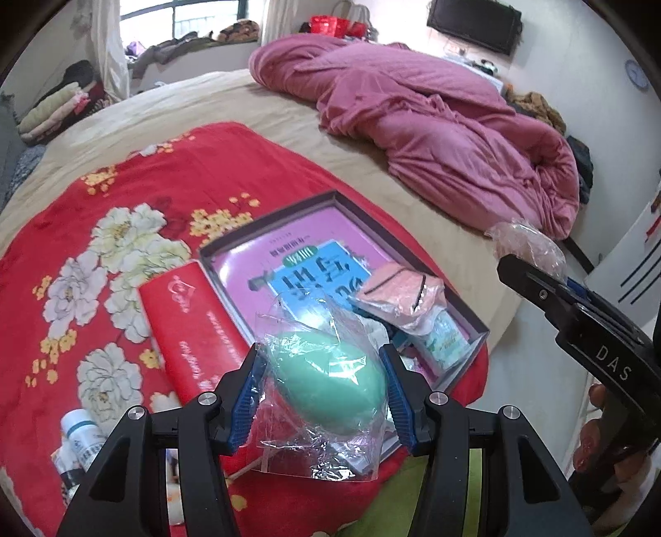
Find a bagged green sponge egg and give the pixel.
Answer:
[331, 380]

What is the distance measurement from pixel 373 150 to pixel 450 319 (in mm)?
464

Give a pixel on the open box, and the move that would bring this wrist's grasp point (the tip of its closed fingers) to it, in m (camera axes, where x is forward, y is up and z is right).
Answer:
[475,326], offset (0.150, -0.021, 0.190)

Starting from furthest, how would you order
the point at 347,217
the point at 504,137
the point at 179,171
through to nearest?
the point at 504,137 → the point at 179,171 → the point at 347,217

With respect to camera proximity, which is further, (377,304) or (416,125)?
(416,125)

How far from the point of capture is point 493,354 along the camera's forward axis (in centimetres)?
82.3

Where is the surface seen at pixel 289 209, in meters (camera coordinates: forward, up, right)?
(0.351, 0.104, -0.052)

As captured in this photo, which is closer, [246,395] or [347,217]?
[246,395]

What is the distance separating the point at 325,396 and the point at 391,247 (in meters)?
0.285

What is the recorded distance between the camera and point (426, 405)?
0.241 feet

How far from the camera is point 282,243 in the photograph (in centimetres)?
33.9

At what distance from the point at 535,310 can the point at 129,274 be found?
5.004ft

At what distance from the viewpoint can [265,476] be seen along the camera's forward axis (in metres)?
0.180

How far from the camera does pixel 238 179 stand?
1.374 ft

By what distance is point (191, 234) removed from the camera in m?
0.340

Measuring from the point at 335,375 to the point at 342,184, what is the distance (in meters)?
0.398

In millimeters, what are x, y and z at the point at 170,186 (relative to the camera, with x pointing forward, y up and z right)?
(393, 182, -295)

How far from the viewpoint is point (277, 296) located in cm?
29.4

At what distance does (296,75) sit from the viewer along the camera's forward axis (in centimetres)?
66.5
